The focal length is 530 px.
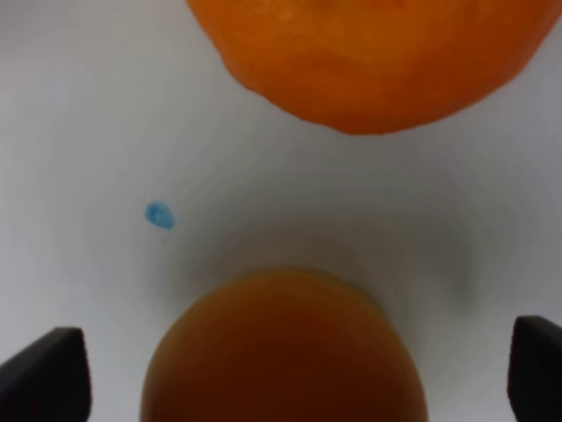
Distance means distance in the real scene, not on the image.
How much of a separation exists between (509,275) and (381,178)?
0.042m

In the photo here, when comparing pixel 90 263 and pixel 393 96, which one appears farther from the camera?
pixel 90 263

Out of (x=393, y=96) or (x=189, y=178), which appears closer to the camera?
(x=393, y=96)

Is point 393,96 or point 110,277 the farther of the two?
point 110,277

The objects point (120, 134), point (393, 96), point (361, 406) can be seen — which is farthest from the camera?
point (120, 134)

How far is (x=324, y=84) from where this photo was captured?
0.277 feet

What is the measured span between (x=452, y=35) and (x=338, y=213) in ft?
0.217

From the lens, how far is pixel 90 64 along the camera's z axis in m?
0.132

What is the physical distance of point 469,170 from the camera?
13.2cm

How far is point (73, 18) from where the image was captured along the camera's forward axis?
12.9 cm

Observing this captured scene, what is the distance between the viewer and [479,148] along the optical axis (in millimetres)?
131

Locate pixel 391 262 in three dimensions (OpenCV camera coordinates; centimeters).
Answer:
(3.0, 1.3, 14.0)

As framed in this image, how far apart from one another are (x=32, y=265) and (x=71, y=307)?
0.051ft

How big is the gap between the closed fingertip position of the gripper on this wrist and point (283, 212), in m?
0.037

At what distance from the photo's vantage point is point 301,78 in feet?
0.279

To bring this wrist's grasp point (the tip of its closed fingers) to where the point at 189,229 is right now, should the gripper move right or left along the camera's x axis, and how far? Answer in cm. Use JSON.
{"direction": "left", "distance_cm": 2.9}

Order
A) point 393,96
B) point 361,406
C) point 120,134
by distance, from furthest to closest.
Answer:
point 120,134, point 361,406, point 393,96

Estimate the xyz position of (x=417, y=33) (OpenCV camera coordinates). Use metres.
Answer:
(0.020, -0.026, 0.077)

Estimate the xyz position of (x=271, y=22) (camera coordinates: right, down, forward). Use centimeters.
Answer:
(-0.1, -2.9, 8.0)

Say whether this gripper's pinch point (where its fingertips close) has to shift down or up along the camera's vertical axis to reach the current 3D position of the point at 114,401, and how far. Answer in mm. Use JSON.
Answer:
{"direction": "down", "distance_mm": 24}

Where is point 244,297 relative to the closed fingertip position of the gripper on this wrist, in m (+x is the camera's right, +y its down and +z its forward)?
(-0.013, -0.011, 0.004)

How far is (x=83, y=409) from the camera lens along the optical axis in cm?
11.8

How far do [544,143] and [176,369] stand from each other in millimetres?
101

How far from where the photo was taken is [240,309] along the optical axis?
0.392 feet

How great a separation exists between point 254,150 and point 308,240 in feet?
0.091

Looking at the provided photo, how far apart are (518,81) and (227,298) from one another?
8.6 cm

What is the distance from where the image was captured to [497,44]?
8.0 cm
